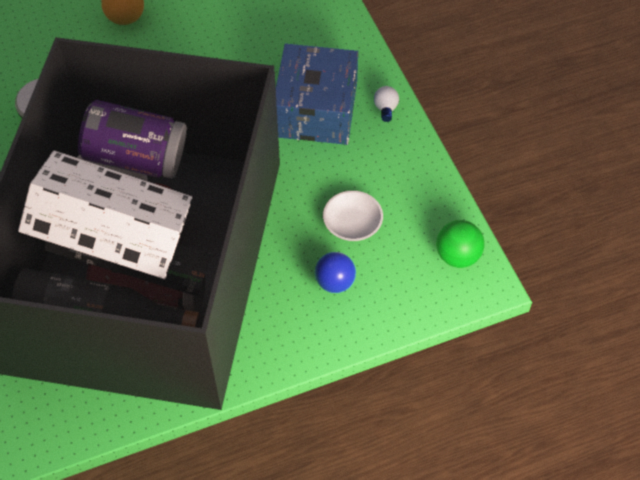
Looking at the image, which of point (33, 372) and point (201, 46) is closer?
point (33, 372)

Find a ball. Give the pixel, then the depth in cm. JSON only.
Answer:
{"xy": [460, 243], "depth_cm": 142.1}

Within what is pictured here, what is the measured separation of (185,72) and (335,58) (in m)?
0.27

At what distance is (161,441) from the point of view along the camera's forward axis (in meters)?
1.36

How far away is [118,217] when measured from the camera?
1.22m

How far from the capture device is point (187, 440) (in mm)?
2149

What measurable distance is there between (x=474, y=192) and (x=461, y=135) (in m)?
0.17

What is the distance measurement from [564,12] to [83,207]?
190.4 centimetres

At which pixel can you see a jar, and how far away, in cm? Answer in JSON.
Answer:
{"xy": [131, 139], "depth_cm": 133.6}

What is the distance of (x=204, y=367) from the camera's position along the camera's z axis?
49.35 inches

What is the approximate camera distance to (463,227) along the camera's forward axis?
1.43 m

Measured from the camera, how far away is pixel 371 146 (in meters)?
1.59

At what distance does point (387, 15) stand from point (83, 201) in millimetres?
1720

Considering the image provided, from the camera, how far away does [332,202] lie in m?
1.51

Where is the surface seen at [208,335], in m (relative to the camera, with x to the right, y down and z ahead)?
(-0.127, 0.109, 1.193)

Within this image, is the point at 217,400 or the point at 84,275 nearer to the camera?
the point at 217,400

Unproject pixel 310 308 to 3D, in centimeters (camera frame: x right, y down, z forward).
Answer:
(-1.3, 9.4, 143.9)

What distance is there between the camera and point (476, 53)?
270.2cm

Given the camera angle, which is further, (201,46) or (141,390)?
(201,46)
